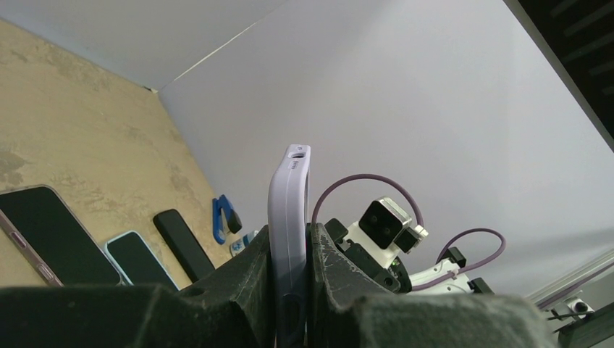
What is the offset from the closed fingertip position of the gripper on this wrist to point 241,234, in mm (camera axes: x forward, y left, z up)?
(721, 188, -136)

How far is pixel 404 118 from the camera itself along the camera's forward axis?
82.6 cm

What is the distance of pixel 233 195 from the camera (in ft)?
2.873

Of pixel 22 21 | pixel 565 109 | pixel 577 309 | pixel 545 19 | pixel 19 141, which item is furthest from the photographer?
pixel 545 19

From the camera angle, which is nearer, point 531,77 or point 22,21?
point 22,21

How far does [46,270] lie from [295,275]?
34.3 centimetres

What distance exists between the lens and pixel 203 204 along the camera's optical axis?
0.745 metres

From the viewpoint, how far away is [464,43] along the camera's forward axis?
81.0 cm

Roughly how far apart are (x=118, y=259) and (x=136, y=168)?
0.225 metres

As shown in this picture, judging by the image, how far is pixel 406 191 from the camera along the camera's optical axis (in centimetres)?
81.2

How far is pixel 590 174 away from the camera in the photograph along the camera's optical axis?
0.768 meters

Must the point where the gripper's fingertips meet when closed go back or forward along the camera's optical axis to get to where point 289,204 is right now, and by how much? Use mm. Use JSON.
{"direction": "back", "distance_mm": 50}

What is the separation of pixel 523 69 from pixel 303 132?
593 millimetres

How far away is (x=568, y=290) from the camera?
0.761 meters

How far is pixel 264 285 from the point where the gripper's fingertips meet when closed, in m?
0.056

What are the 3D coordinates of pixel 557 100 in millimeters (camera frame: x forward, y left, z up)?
(779, -624, 194)

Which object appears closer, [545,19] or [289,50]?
[289,50]

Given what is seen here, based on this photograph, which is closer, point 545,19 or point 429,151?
point 429,151

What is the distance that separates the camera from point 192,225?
2.103 feet

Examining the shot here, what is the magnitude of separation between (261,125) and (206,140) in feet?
0.546

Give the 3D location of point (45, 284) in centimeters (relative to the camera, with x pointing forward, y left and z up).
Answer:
(31.3, 27.1, -10.9)

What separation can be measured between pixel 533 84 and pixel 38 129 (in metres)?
1.022

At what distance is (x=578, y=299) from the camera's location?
710mm

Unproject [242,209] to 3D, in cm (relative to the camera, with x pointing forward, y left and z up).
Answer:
(87.2, 19.2, -9.0)

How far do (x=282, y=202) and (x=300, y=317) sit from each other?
38 millimetres

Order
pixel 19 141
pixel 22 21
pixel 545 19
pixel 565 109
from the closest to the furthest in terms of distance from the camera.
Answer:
pixel 19 141, pixel 22 21, pixel 565 109, pixel 545 19

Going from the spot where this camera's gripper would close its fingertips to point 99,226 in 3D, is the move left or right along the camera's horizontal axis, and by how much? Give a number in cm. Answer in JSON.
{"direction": "left", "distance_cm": 28.0}
